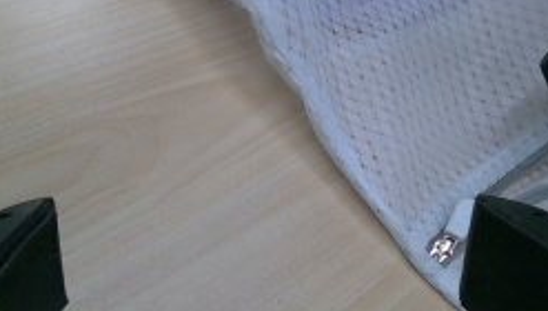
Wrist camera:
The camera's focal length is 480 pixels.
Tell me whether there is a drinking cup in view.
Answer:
No, there isn't.
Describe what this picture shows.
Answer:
A pale mesh fabric item with a zipper along one side lies on a light wood-grain surface, with dark gripper fingers at the lower corners.
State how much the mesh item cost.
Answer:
I can't tell its price from the photo.
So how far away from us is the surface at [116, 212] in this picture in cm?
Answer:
17.5 cm
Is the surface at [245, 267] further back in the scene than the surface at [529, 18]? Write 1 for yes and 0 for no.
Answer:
0
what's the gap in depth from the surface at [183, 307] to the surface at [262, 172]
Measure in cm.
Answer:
4.0 cm
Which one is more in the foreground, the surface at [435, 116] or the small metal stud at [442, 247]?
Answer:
the small metal stud at [442, 247]
